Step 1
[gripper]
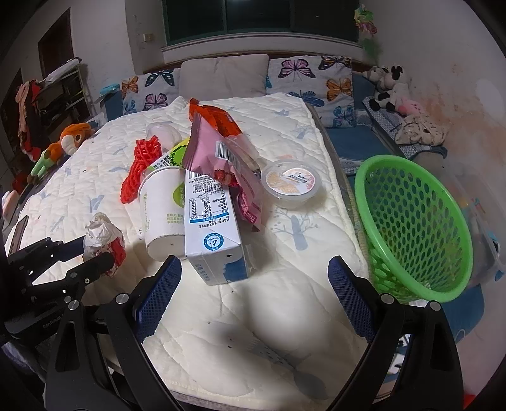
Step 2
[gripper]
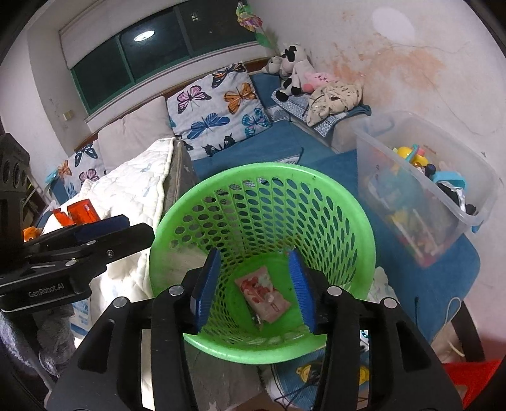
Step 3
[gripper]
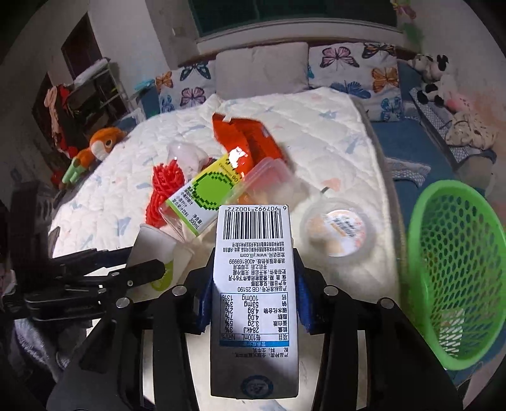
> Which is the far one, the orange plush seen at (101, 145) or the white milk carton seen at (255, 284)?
The orange plush
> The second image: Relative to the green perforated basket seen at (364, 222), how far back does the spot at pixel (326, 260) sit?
Roughly 10 cm
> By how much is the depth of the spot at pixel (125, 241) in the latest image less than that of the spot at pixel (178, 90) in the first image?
82 cm
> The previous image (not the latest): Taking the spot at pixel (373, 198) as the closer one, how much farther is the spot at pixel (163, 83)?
Roughly 99 cm
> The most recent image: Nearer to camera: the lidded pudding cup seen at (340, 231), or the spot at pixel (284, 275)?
The spot at pixel (284, 275)
